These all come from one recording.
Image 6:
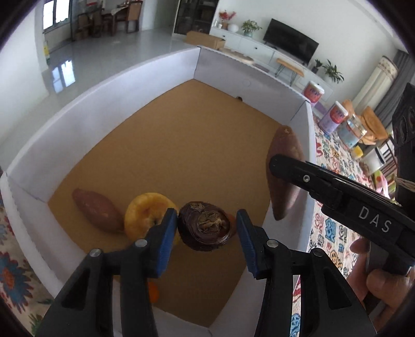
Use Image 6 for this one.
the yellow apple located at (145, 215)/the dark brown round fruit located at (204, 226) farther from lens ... the yellow apple
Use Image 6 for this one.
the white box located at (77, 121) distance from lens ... 158 mm
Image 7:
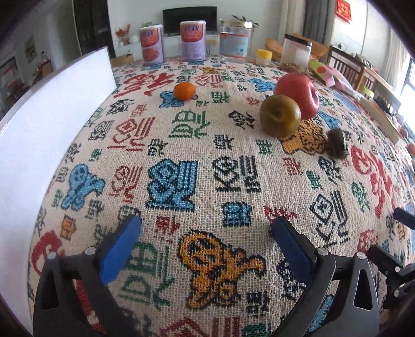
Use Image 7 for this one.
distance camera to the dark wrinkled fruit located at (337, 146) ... 136 mm
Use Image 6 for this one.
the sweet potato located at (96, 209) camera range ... 143 mm
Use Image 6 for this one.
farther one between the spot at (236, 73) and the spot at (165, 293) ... the spot at (236, 73)
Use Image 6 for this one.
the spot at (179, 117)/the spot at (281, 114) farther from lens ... the spot at (281, 114)
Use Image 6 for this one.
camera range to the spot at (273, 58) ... 1955 mm
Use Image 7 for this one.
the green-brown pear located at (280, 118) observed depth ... 143 mm
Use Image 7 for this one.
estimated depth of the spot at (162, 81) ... 266 mm
